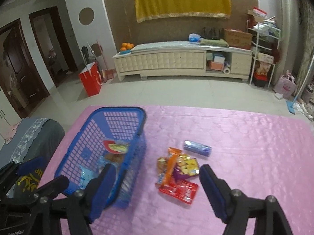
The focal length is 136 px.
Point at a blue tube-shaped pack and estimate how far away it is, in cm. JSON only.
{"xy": [197, 148], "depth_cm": 36.1}
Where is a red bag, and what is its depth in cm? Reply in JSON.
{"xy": [90, 81], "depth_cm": 145.5}
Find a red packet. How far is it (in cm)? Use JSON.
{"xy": [179, 189], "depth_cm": 30.2}
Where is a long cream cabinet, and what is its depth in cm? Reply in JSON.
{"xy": [179, 61], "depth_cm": 139.7}
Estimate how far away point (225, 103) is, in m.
1.153
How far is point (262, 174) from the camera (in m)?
0.281
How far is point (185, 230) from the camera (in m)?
0.234
